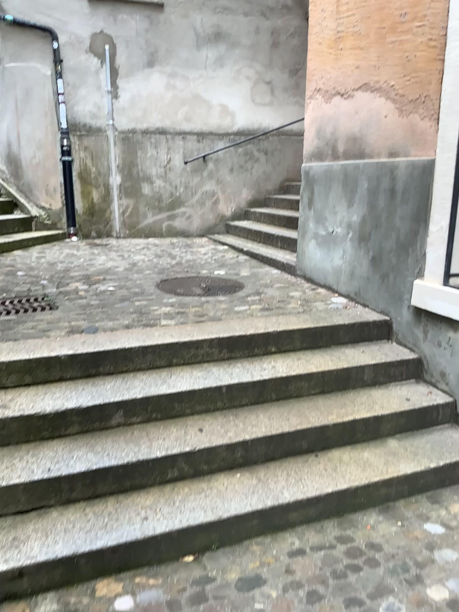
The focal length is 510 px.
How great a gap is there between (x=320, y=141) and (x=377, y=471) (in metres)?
2.55

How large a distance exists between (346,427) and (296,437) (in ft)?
0.98

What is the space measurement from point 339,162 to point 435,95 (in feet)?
3.30

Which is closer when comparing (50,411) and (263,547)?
(263,547)

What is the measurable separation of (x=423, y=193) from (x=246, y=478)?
1.87 meters

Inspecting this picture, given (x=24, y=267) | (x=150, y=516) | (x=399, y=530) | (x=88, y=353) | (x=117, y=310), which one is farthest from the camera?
(x=24, y=267)

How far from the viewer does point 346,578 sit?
79.5 inches

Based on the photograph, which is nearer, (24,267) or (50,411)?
(50,411)

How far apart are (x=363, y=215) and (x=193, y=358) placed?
5.17ft

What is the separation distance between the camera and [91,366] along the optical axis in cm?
276

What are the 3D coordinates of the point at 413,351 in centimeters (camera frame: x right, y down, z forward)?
(116, 33, 319)

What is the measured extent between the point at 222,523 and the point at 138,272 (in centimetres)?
296

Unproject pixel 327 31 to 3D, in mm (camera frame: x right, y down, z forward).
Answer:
(726, -1967, 3740)

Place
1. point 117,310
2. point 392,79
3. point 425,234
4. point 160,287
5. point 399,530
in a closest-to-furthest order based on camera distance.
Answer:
point 399,530 < point 425,234 < point 392,79 < point 117,310 < point 160,287

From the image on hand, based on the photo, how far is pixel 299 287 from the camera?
14.1ft

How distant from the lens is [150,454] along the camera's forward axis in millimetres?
2324

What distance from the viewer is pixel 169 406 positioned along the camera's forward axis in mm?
2635

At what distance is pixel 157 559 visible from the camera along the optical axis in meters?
2.05

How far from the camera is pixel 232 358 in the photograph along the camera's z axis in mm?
2971

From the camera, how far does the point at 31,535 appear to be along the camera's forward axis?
6.62 ft

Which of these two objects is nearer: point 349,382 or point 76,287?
point 349,382

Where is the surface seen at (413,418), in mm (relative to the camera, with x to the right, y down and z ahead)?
(1040, 669, 2865)

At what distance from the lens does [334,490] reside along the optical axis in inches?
92.3
